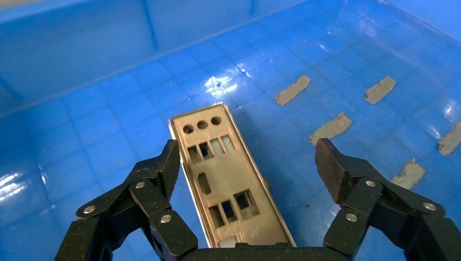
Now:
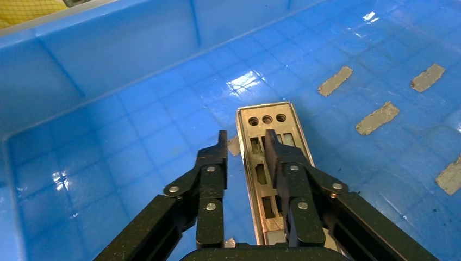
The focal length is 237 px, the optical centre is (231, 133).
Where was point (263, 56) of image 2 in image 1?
[222, 62]
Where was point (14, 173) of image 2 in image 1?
out of view
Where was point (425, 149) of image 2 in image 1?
[373, 161]
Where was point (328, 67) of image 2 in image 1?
[287, 76]
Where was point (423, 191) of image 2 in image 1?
hidden
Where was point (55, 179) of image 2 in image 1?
out of view
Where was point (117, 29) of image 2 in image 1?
[57, 27]
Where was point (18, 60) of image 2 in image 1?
out of view
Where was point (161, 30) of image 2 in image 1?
[110, 31]
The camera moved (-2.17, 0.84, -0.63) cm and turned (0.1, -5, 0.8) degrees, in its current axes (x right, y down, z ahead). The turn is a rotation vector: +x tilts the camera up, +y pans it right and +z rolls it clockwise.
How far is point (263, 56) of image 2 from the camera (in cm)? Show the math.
Same point in image 1: (222, 62)
Lens distortion: small
With the camera's turn undone = (222, 62) rotated by (-0.1, 5, -0.8) degrees = (242, 62)
Shift in x = 242 - 263 = -21 px
Pixels from centre = 242 - 231 = 11 px
Depth = (focal length * move right - pixels from centre * move ahead) / shift = (237 * (-2.17) - 11 * (-0.63)) / (-21) = (-514.29 - (-6.93)) / (-21) = -507.36 / (-21) = 24.2 cm
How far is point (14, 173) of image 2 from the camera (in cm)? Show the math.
Same point in image 1: out of view, so can't triangulate
Estimated depth ~ 18.0 cm
